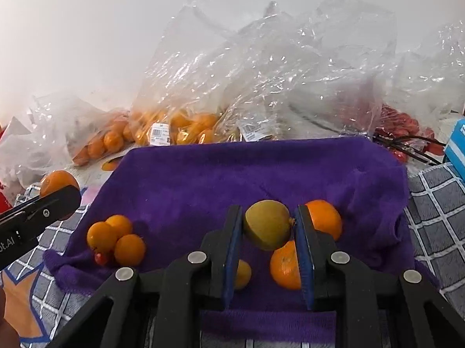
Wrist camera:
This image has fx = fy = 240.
**For a viewer looking at a mirror reflection of this photo, which item sits on the right-hand side, the smaller orange at [130, 249] or the yellowish fruit at [267, 219]?**
The smaller orange

**Would sliding the yellowish fruit at [267, 219] rightward in the image start closing the horizontal gap to the smaller orange at [130, 249]?**
No

